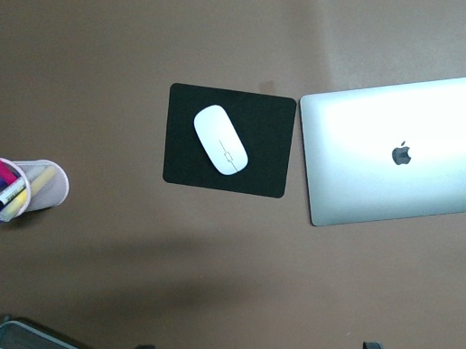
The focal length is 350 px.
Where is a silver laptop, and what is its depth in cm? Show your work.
Pixel: (398, 151)
Opposite edges: (396, 86), (409, 217)
Size in pixels = √((409 - 396)² + (217 - 86)²) = 132 px
Real size ≈ 20.9 cm
Depth = focal length · real size / size in pixels = 350 · 20.9 / 132 = 55.4 cm
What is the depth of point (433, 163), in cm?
56.0
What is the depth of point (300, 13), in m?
0.536
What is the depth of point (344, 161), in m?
0.565
